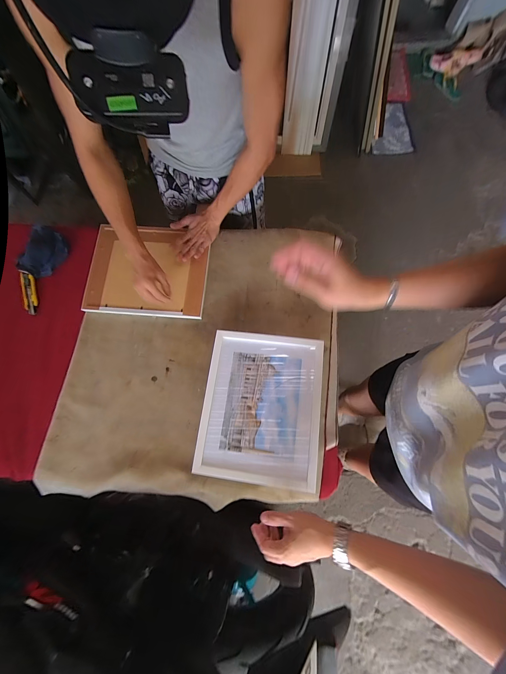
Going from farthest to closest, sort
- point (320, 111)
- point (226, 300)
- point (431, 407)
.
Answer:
1. point (320, 111)
2. point (226, 300)
3. point (431, 407)

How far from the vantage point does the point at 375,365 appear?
1.38 metres

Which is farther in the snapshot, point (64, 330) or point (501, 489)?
point (64, 330)

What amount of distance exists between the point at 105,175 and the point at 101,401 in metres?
0.52

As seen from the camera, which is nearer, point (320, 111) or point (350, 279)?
point (350, 279)

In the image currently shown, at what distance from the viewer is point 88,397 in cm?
65.3

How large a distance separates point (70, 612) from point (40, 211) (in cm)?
196.7

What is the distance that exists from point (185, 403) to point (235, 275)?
0.37 meters

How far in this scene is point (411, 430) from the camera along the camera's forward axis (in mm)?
451

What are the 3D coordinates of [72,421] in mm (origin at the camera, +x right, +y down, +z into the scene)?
(-442, 209, 643)

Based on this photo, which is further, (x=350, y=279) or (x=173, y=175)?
(x=173, y=175)

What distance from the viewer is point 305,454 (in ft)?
1.88

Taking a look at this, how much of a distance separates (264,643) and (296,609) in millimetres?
130

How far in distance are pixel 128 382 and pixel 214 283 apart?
0.34m

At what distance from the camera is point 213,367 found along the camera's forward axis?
2.095 ft

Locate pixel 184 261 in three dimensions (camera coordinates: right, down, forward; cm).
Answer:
(-18.6, -20.6, 71.4)

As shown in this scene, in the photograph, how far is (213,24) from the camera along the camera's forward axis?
34.8cm

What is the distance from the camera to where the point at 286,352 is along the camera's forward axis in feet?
2.09

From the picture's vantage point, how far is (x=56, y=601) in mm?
580

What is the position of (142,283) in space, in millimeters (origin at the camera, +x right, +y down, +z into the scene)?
(-255, -125, 604)

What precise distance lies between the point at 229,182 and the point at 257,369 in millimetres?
457

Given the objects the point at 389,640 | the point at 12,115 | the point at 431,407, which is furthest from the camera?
the point at 12,115

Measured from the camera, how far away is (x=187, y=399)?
65.6cm
